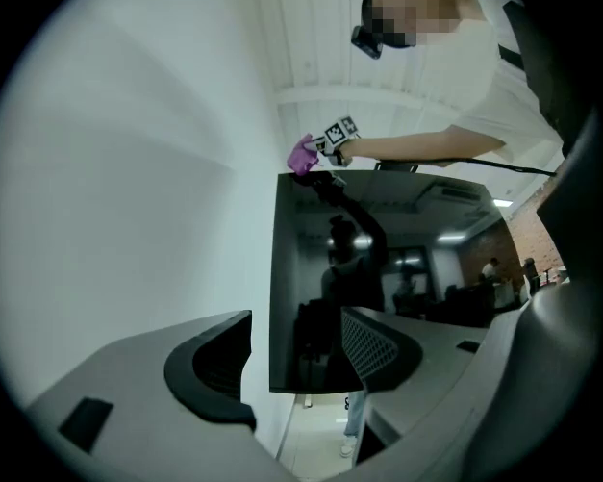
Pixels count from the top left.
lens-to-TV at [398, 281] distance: 0.352m.
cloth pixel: [302, 154]
